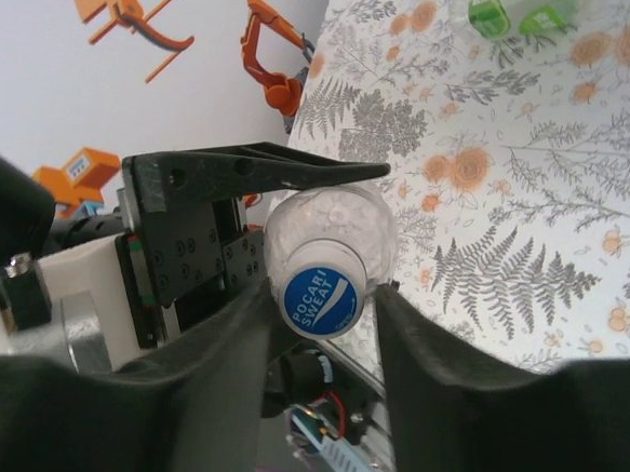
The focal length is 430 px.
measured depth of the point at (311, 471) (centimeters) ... 55.2
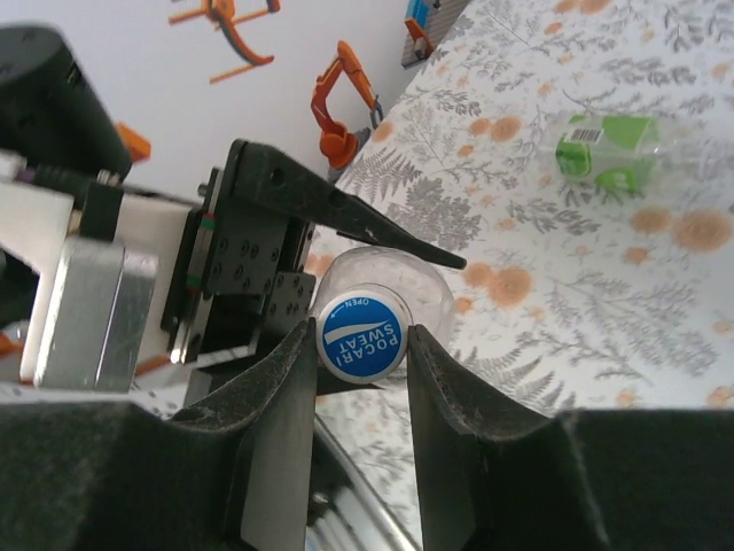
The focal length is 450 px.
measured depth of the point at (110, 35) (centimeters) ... 53.8
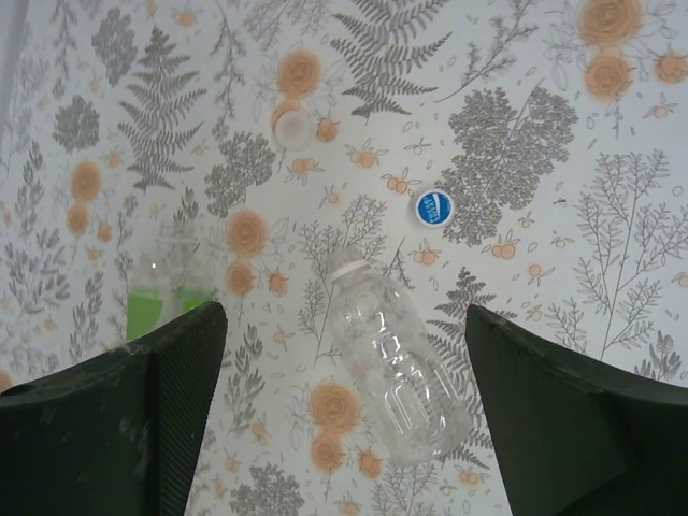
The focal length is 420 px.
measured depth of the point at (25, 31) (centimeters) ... 45.1
